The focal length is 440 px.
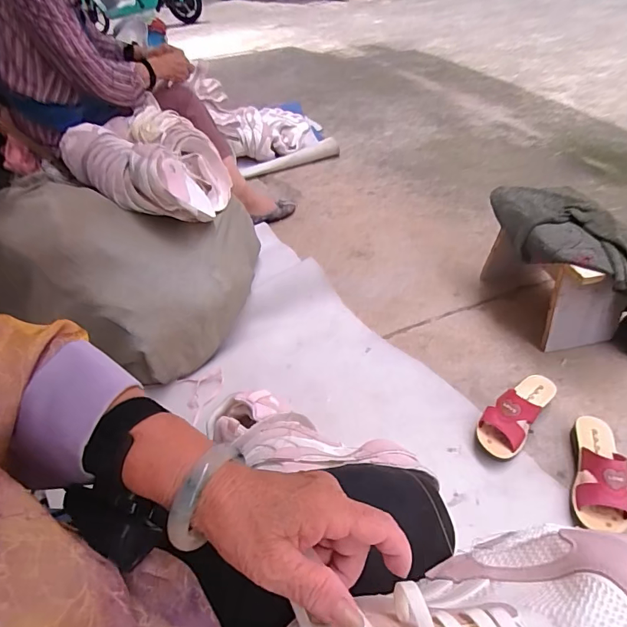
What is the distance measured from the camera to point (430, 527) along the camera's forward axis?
31.2cm

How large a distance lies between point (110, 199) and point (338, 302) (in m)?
0.612

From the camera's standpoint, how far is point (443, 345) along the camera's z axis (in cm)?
104.9

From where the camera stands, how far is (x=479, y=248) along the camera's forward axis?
1321 mm

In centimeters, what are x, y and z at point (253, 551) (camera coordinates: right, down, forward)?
(-3.2, 12.6, 22.0)

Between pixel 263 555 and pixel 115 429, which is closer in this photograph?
pixel 263 555

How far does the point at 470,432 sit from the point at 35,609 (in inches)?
31.91

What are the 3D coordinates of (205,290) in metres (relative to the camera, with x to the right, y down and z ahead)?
(-0.244, -0.049, 0.986)

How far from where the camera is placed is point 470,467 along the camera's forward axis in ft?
2.657

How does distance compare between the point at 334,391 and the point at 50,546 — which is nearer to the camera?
the point at 50,546

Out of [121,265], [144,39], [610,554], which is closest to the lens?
[610,554]

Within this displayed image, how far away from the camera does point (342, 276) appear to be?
1280 millimetres

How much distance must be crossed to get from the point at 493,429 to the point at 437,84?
7.199ft

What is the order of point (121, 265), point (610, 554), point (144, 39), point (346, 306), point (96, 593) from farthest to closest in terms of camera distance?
point (144, 39) → point (346, 306) → point (121, 265) → point (610, 554) → point (96, 593)

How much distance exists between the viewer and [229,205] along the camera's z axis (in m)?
1.191

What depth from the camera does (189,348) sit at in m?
1.004

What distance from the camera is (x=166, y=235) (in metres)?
1.066

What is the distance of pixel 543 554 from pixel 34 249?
952 millimetres

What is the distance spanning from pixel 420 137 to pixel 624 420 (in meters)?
1.508

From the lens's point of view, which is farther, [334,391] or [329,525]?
[334,391]

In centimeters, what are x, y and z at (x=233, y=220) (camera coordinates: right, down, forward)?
(-20.9, -23.9, 115.9)

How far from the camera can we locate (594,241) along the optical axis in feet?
2.945

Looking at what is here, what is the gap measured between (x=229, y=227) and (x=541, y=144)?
1.392 m
